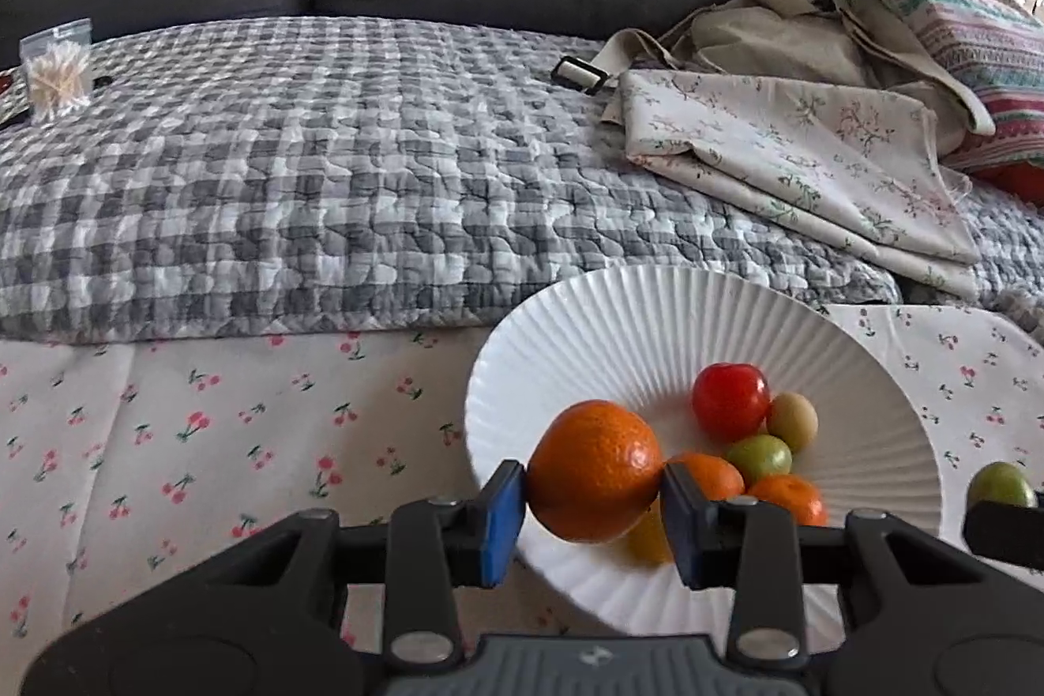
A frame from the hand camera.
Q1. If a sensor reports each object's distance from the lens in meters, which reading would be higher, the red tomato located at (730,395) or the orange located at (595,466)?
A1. The red tomato.

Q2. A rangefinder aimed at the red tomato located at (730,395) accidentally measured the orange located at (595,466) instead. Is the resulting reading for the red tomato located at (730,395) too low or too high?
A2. Too low.

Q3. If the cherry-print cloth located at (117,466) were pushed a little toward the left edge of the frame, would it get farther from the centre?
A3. Yes.

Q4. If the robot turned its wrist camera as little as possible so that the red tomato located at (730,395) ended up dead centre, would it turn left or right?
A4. Right.

